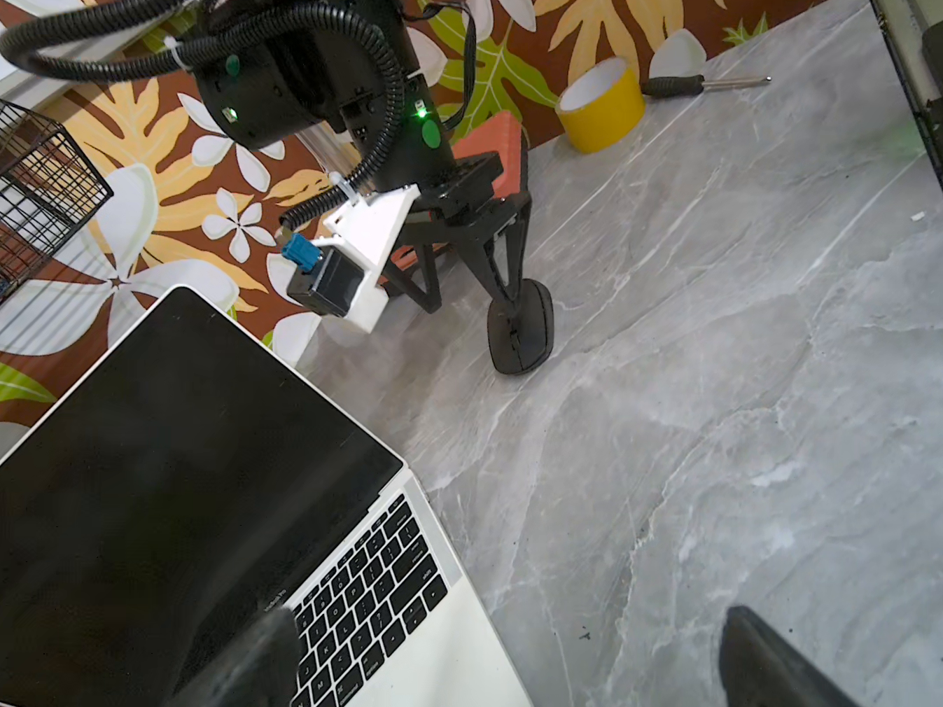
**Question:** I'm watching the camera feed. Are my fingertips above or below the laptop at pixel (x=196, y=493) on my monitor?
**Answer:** below

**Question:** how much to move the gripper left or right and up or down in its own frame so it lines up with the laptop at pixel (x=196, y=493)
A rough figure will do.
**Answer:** left: 0.22 meters, then down: 0.14 meters

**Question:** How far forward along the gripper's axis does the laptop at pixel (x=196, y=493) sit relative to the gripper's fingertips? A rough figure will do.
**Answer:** approx. 0.20 meters

